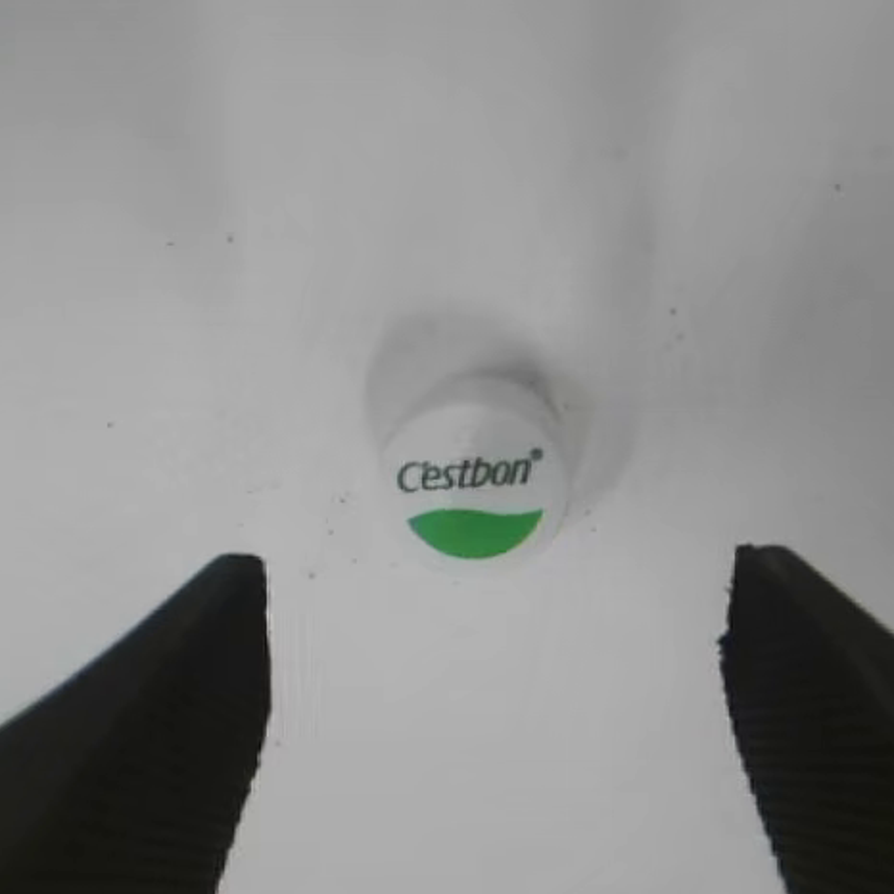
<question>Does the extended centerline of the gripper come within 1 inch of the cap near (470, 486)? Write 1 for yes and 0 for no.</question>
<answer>1</answer>
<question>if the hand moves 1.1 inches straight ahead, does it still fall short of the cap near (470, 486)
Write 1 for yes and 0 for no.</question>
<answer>0</answer>
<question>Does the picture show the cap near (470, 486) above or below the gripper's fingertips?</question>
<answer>above</answer>
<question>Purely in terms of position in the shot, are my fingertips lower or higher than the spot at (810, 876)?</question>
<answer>higher</answer>
